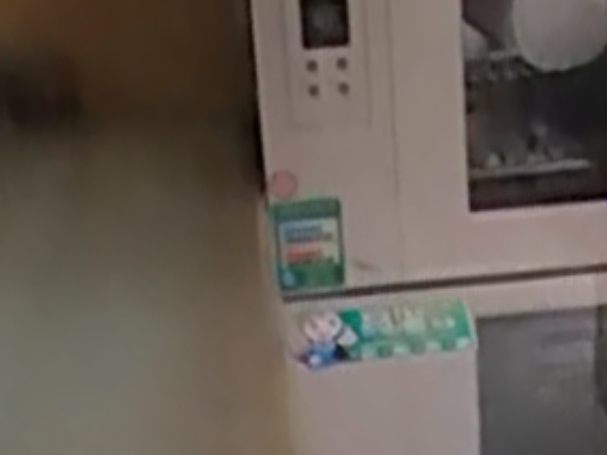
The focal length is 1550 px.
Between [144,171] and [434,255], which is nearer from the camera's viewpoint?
[434,255]

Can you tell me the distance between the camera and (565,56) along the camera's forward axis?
1.519 meters

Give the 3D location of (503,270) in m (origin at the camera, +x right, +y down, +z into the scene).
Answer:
(0.199, 0.042, 1.531)

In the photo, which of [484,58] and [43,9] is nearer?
[484,58]

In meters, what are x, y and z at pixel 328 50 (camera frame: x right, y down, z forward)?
(0.024, -0.167, 1.475)

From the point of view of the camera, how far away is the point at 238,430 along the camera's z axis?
3.356 feet

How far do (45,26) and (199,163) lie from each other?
0.240 metres

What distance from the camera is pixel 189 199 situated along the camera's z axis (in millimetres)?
1715

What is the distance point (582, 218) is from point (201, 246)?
0.424 m

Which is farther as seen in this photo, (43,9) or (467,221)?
(43,9)

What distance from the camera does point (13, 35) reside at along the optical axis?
1786 mm

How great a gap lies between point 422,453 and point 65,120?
551 millimetres

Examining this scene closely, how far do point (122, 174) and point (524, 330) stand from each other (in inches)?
19.20

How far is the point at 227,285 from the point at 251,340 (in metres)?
0.466

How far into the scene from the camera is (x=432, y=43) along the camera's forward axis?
1.484 m

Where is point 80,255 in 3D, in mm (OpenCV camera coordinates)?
(-246, 32, 1748)

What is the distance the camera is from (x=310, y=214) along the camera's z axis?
4.972ft

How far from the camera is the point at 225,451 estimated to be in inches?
39.25

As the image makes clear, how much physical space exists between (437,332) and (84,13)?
1.830 feet

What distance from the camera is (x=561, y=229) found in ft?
5.003

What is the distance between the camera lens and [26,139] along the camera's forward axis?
1.776 meters
